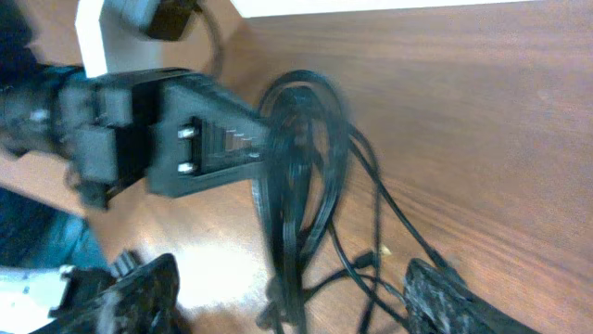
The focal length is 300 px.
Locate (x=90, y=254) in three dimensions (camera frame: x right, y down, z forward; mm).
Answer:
(-692, 302, 1012)

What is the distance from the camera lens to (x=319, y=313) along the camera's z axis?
38.1 cm

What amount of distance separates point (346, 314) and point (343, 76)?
1.446 feet

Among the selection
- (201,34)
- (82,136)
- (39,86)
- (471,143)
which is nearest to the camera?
(82,136)

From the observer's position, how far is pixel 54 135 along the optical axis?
0.160m

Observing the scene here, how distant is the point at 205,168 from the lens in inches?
6.87

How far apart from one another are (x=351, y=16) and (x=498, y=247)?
0.604 metres

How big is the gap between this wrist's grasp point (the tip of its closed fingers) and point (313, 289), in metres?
0.334

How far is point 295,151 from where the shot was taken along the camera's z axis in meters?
0.154

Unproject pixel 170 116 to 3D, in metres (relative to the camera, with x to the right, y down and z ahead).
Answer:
(-0.064, -0.025, 0.155)

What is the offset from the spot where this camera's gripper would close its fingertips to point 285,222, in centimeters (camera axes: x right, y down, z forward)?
(-0.4, -0.8, 4.7)

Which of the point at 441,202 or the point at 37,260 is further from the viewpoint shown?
the point at 37,260

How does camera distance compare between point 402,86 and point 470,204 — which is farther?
point 402,86

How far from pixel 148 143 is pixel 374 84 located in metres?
0.476

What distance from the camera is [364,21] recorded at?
68.2 cm

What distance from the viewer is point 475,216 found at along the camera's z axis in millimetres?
351

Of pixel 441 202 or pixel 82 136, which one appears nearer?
pixel 82 136

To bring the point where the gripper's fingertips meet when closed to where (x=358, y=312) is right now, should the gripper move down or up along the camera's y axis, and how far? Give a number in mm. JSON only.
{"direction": "down", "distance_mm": 141}

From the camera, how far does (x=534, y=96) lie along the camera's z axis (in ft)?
1.291

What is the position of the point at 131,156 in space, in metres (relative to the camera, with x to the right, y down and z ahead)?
(-0.080, -0.005, 0.148)

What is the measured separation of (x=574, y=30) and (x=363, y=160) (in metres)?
0.338

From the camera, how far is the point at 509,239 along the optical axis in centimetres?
32.3

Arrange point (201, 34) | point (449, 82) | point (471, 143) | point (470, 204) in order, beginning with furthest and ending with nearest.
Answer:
point (201, 34) > point (449, 82) > point (471, 143) > point (470, 204)

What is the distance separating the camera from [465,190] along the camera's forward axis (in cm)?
37.2

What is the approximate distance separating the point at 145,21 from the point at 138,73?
28 mm

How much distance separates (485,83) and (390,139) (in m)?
0.157

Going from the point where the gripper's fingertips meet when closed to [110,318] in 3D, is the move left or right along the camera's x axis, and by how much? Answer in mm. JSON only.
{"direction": "left", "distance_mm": 37}
